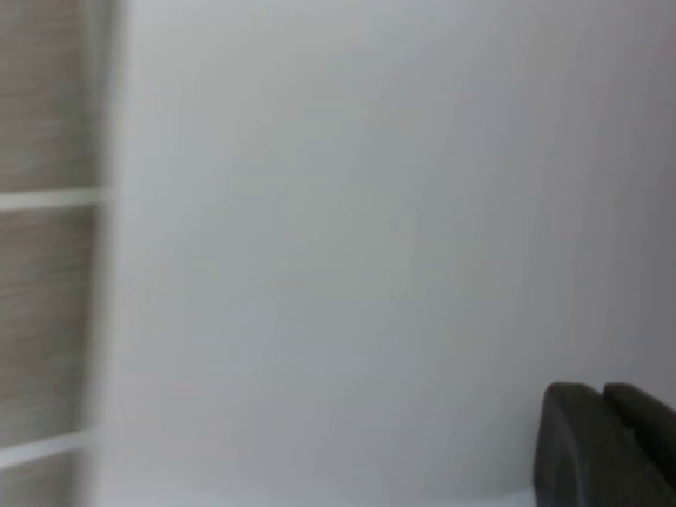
**Question:** Compute the depth of pixel (x=577, y=446) in camera coordinates.
**Answer:** 0.091 m.

**Question:** Does pixel (x=29, y=194) or pixel (x=627, y=492) sit farther from the camera?
**Answer:** Pixel (x=29, y=194).

**Question:** what is distance of pixel (x=654, y=469) to the camera
**Answer:** 0.086 m.

**Question:** What's the straight distance from pixel (x=20, y=225) over to pixel (x=29, y=194)?
**Answer:** 0.006 m.

**Question:** What is the depth value of pixel (x=49, y=245)?
**Answer:** 0.120 m.

**Question:** Looking at this photo, what's the depth of pixel (x=551, y=422)?
**Answer:** 0.107 m.

**Question:** How far away from the viewer does pixel (x=20, y=225) sit?
**Answer:** 0.118 m.

**Question:** Find the distance between pixel (x=49, y=245) and pixel (x=577, y=446).
**Answer:** 0.088 m.

